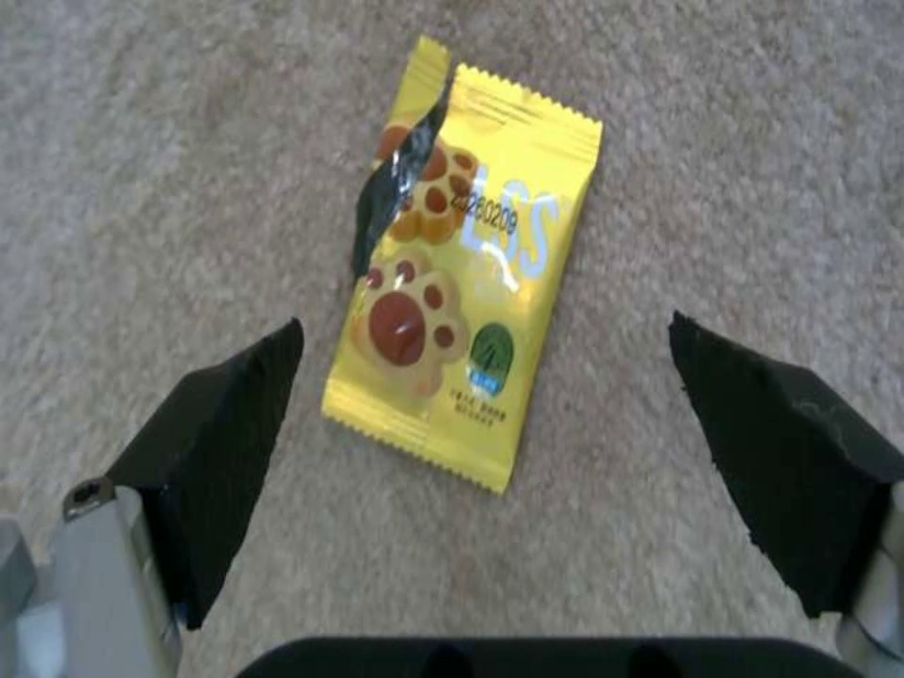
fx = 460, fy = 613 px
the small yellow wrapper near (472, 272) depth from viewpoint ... 12.4 cm.
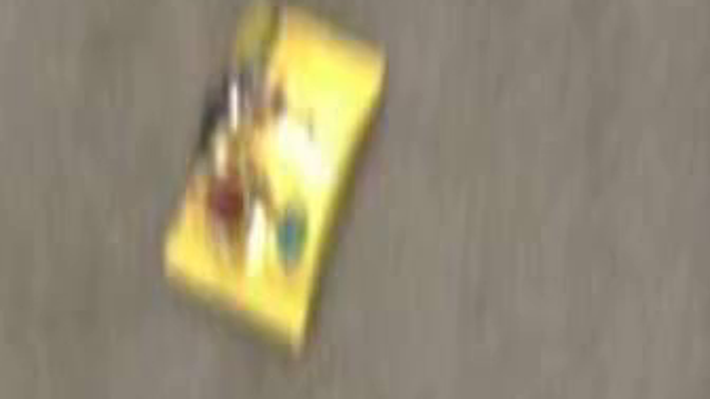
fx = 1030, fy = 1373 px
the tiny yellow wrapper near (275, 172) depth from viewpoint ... 37.7 cm.
